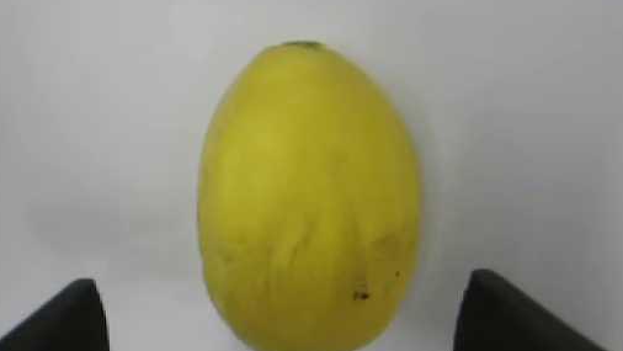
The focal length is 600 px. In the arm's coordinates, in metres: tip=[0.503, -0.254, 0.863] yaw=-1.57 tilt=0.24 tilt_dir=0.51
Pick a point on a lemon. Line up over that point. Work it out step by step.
Lemon: pixel (308, 203)
Where the gripper would land: (286, 316)
Error right in the picture ≈ 0.004 m
Error up in the picture ≈ 0.024 m
Picture right, in the arm's axes = (cos(yaw), sin(yaw)) = (cos(-1.57), sin(-1.57)) = (0.001, -1.000)
Picture up, in the arm's axes = (-sin(yaw), cos(yaw)) = (1.000, 0.001)
Move = error right × picture right + error up × picture up = 0.004 × (0.001, -1.000) + 0.024 × (1.000, 0.001) = (0.024, -0.004) m
Target = tip + move = (0.503, -0.254) + (0.024, -0.004) = (0.527, -0.258) m
Distance to move = √(0.024² + (-0.004)²) = 0.024 m
Lined up to begin with (within 0.02 m)? 0.024 ≥ 0.02, so no
